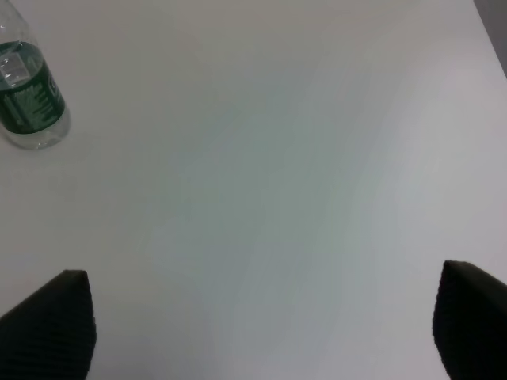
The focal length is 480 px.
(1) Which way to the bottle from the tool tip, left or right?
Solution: left
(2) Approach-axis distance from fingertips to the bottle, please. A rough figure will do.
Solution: roughly 25 centimetres
